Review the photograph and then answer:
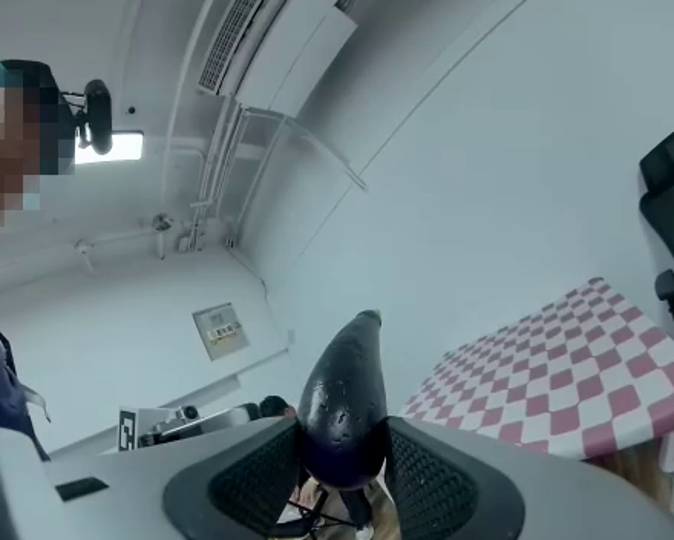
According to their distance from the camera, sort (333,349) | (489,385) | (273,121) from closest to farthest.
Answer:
1. (333,349)
2. (489,385)
3. (273,121)

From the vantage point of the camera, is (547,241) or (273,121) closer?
(547,241)

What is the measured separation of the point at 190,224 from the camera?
88.19 inches

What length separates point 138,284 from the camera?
1969mm

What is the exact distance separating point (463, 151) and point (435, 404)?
4.233 ft

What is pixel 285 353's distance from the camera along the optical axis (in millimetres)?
2461

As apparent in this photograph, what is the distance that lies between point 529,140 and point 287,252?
2092 mm

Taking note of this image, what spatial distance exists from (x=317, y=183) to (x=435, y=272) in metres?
1.183

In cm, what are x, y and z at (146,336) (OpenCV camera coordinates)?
(-182.0, 57.5, 177.1)

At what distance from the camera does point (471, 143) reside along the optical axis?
3.614 ft

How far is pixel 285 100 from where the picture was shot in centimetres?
150.8

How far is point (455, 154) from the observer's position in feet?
3.839

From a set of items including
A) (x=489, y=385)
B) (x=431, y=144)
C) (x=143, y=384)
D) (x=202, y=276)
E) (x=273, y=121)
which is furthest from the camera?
(x=202, y=276)

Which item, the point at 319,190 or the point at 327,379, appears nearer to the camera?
the point at 327,379

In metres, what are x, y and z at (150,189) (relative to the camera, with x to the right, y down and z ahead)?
(-1.700, -0.789, 1.783)

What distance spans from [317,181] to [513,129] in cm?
141.6

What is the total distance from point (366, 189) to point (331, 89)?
917 mm

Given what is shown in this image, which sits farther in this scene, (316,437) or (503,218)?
(503,218)

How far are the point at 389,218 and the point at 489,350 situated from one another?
1001 mm

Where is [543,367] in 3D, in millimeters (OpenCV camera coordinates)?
(654, 286, 536)

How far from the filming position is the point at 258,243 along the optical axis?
8.754ft

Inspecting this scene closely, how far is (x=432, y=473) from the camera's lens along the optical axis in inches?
2.28

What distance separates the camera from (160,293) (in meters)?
2.051
